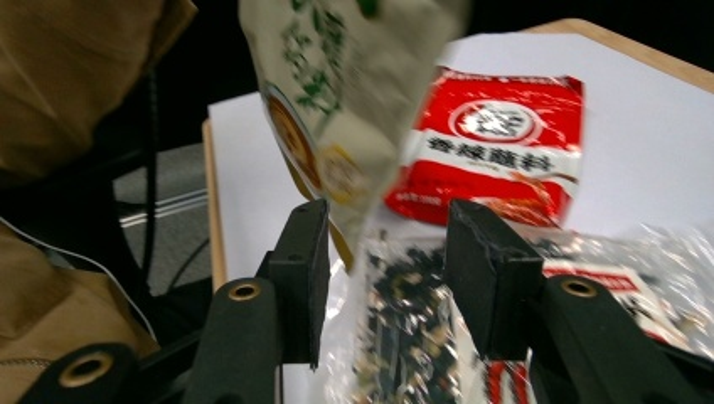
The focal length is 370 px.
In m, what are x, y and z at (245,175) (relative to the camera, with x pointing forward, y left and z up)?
(0.367, 0.112, 0.026)

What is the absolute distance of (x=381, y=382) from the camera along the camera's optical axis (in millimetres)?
200

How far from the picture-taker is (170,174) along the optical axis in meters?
1.455

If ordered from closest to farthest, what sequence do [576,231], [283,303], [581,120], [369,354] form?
[283,303] → [369,354] → [576,231] → [581,120]

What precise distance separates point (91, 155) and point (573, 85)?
50.0 cm

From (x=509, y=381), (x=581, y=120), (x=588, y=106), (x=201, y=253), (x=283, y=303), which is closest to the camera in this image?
(x=283, y=303)

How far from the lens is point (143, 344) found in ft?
0.933

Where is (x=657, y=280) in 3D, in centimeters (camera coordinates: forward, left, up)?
(22.8, -18.9, -4.9)

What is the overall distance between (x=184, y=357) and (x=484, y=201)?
25.3 centimetres

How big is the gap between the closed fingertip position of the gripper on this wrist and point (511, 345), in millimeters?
50

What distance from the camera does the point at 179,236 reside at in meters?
1.226

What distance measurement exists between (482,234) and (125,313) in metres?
0.325

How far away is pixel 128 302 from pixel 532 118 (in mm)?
421

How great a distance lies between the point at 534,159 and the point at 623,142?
0.298 feet

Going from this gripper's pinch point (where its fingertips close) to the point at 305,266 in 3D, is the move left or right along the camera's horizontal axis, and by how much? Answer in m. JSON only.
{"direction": "left", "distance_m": 0.018}

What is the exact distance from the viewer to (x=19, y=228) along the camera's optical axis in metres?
0.352

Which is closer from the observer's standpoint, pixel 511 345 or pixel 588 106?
pixel 511 345

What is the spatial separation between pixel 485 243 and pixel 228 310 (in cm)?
5.2

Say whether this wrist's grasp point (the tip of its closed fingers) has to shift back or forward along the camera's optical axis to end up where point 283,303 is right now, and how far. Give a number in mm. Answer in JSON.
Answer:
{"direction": "back", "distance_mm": 42}

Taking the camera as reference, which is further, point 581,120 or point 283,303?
point 581,120

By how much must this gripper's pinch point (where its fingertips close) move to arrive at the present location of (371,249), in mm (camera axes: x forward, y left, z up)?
(151, -2, -28)

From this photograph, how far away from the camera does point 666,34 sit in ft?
4.078

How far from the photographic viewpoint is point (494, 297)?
7.2 cm

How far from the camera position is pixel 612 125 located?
14.09 inches

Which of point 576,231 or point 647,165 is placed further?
point 647,165

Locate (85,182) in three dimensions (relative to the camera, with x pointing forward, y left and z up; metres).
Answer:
(0.366, 0.273, 0.020)

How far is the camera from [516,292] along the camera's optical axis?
0.070m
